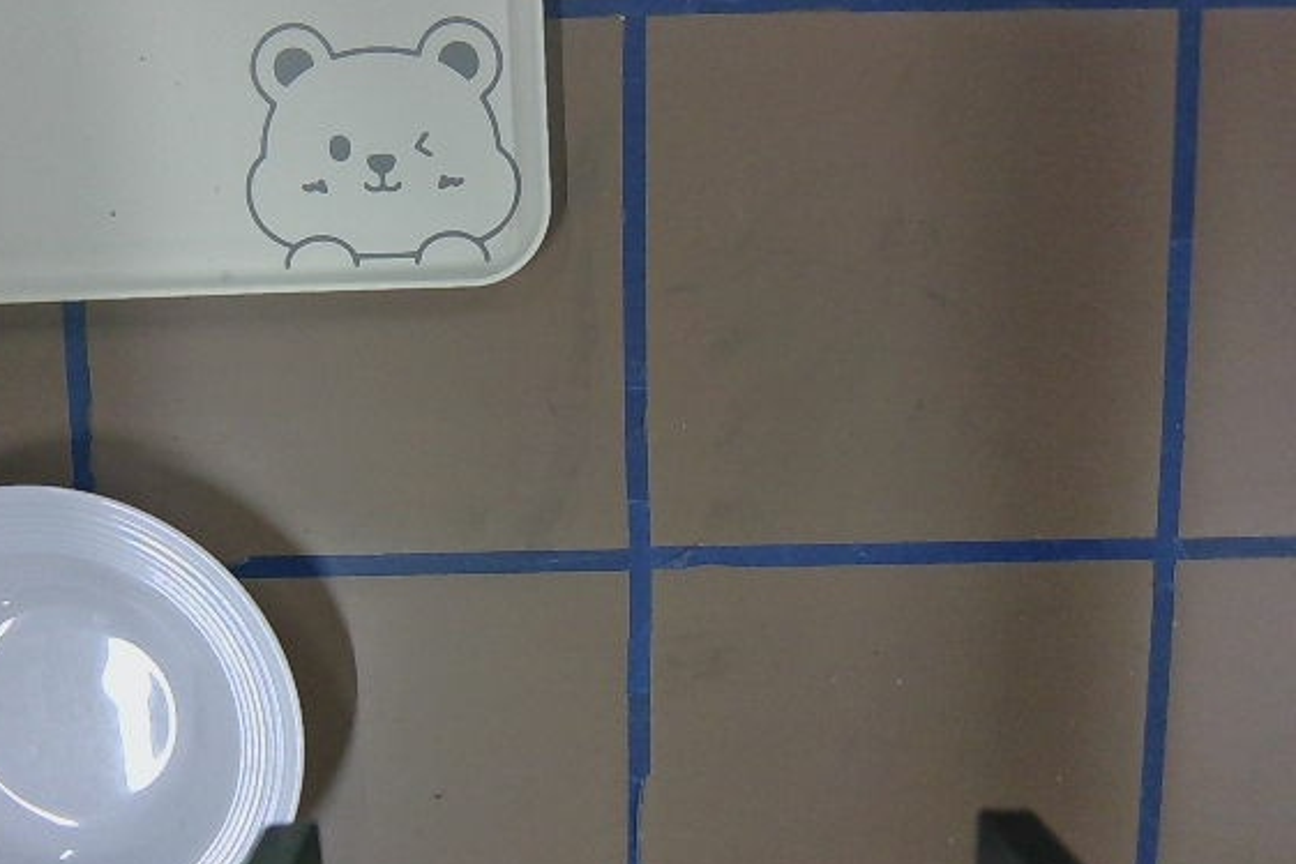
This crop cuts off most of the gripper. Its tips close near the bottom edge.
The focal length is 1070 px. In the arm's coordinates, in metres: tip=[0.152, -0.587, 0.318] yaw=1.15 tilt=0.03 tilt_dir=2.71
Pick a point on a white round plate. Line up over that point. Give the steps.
White round plate: at (63, 713)
Spot straight below the gripper: (593, 538)
Gap right in the image: about -0.238 m
Gap up in the image: about -0.074 m
Image right, in the arm's axes = (cos(yaw), sin(yaw)) = (cos(1.15), sin(1.15)) = (0.408, 0.913)
Image up, in the arm's axes = (-sin(yaw), cos(yaw)) = (-0.913, 0.408)
Move = gap right * image right + gap up * image up = -0.238 * (0.408, 0.913) + (-0.074) * (-0.913, 0.408) = (-0.030, -0.247) m
Goal = tip + move = (0.152, -0.587) + (-0.030, -0.247) = (0.122, -0.834) m
Length of the move = sqrt((-0.030)^2 + (-0.247)^2) = 0.249 m
Lined up before the move (within 0.02 m)? 0.249 >= 0.02, so no
